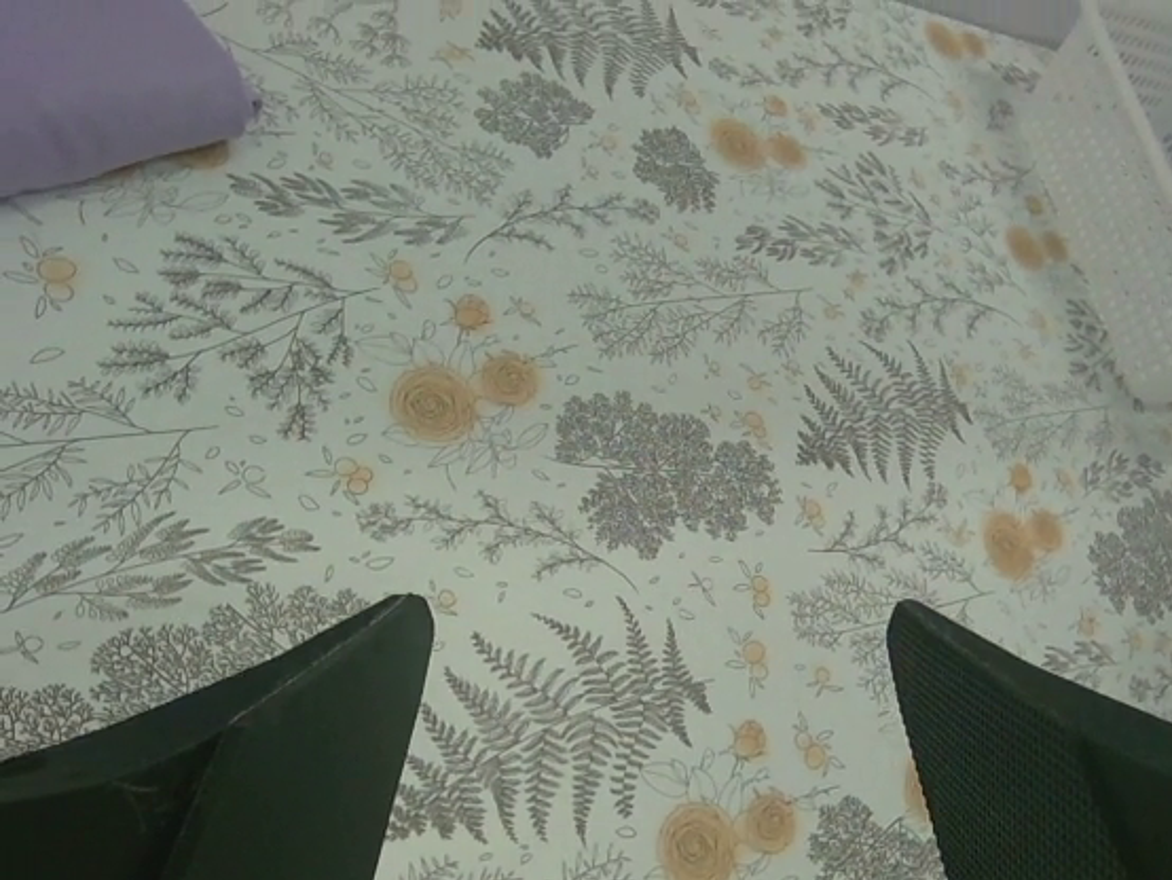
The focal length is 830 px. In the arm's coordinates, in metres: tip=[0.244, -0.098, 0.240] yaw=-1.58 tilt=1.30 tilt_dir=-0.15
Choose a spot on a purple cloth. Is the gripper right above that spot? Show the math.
Purple cloth: pixel (111, 83)
Where the gripper would land: (404, 746)
Offset right in the image ~ -0.154 m
Offset up in the image ~ 0.247 m
Image right, in the arm's axes = (cos(yaw), sin(yaw)) = (cos(-1.58), sin(-1.58)) = (-0.009, -1.000)
Image up, in the arm's axes = (-sin(yaw), cos(yaw)) = (1.000, -0.009)
Move = offset right * image right + offset up * image up = -0.154 * (-0.009, -1.000) + 0.247 * (1.000, -0.009) = (0.248, 0.152) m
New position = tip + move = (0.244, -0.098) + (0.248, 0.152) = (0.492, 0.054) m
Length of the move = sqrt(0.248**2 + 0.152**2) = 0.291 m
Lined up (within 0.02 m)? 0.291 >= 0.02, so no
